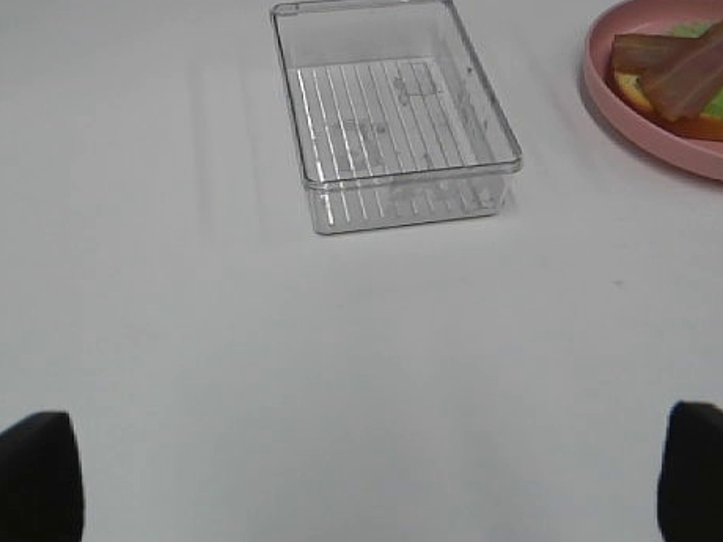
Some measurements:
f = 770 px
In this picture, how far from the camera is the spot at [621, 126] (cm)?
around 53.8 centimeters
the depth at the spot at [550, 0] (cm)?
around 66.4 centimeters
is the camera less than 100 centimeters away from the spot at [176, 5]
yes
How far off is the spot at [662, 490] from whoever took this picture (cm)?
around 12.2 centimeters
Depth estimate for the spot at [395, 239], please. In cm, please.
around 48.5 centimeters
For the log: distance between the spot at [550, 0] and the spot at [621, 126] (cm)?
around 18.3 centimeters
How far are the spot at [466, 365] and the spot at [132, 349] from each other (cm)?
around 18.2 centimeters
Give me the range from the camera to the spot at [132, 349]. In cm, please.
around 42.6 centimeters
